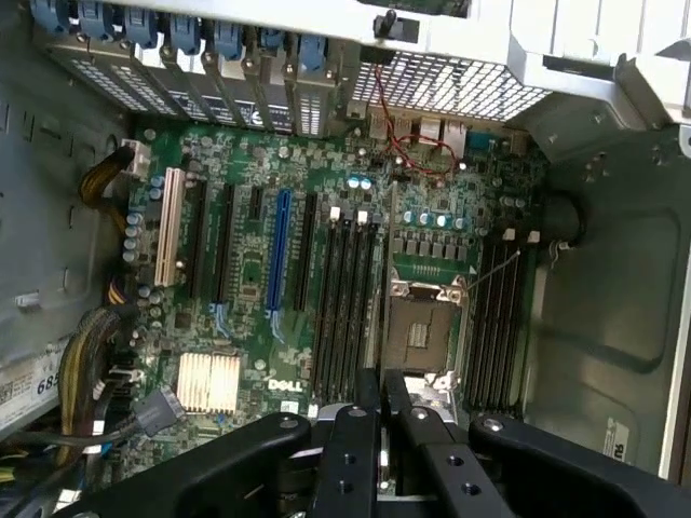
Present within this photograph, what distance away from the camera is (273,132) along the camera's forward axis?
32.7 cm

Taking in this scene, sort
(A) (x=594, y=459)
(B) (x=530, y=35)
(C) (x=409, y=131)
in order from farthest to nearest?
(B) (x=530, y=35) > (C) (x=409, y=131) > (A) (x=594, y=459)

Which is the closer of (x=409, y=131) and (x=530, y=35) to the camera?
(x=409, y=131)

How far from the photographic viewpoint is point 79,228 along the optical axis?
0.27 m

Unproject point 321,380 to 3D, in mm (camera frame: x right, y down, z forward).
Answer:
(-18, 92, 337)

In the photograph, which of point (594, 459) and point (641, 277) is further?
point (641, 277)

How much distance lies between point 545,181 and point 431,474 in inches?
12.80

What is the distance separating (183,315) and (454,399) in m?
0.23

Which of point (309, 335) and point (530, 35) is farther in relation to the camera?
point (530, 35)

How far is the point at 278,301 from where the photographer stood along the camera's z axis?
0.33 meters

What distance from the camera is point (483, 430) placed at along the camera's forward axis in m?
0.10

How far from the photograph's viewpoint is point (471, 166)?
0.34 metres

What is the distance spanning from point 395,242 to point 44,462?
0.28 meters

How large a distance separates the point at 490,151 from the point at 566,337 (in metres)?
0.16

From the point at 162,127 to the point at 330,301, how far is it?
0.607ft

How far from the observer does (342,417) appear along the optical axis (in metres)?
0.11

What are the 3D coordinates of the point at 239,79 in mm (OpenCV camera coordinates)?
(-57, -101, 230)

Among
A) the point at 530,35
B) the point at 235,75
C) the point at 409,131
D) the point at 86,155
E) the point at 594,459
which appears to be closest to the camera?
the point at 594,459

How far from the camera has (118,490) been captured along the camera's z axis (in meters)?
0.08

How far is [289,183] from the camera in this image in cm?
33.2

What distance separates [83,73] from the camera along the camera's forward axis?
0.24m

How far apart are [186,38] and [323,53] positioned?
0.214 ft

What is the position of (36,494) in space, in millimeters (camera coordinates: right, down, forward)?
(-198, 148, 270)
